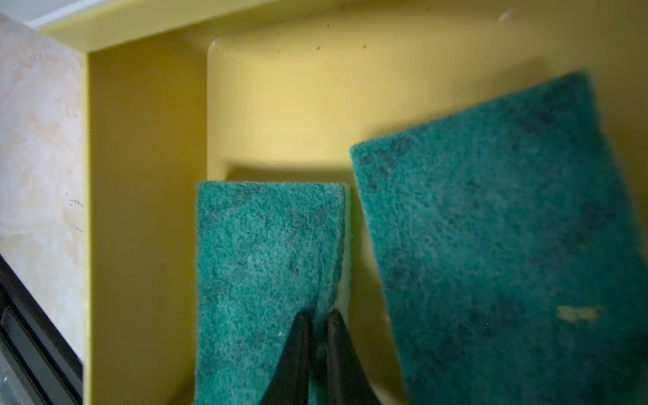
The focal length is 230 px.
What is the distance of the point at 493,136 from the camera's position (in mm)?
70

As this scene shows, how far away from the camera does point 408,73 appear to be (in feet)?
0.315

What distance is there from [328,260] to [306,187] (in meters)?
0.028

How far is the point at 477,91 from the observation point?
8.8cm

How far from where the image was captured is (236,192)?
0.327ft

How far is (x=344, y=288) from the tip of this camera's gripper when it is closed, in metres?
0.018

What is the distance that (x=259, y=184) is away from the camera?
0.097 metres

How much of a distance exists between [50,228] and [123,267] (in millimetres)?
189

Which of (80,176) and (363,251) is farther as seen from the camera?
(80,176)

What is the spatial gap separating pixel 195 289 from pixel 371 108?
127 mm

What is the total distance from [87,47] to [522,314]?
15.9cm

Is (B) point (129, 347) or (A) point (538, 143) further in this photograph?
(B) point (129, 347)

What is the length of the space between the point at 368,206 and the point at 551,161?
53mm

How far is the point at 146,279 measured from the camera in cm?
10.2

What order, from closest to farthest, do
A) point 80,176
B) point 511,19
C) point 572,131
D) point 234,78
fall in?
point 572,131, point 511,19, point 234,78, point 80,176

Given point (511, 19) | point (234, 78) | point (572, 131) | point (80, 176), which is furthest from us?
point (80, 176)

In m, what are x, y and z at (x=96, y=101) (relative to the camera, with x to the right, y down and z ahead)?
(-0.082, -0.033, 0.084)

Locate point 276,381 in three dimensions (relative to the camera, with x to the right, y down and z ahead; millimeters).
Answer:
(-11, 47, 62)

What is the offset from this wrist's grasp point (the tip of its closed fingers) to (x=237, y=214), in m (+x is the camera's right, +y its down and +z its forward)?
(-0.036, -0.043, 0.004)

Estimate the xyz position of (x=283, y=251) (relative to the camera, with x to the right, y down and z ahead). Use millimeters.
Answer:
(-14, 21, 94)

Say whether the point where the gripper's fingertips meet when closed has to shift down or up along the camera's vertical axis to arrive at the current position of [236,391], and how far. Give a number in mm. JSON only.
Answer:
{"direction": "down", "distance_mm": 26}

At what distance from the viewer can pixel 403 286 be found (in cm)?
7.8

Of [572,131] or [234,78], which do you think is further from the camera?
[234,78]

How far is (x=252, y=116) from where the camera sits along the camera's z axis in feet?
0.398

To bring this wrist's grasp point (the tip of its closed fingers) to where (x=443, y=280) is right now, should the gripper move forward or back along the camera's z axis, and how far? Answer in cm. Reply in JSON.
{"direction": "back", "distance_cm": 2.2}

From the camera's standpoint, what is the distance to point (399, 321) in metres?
0.078

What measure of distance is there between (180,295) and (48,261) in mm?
186
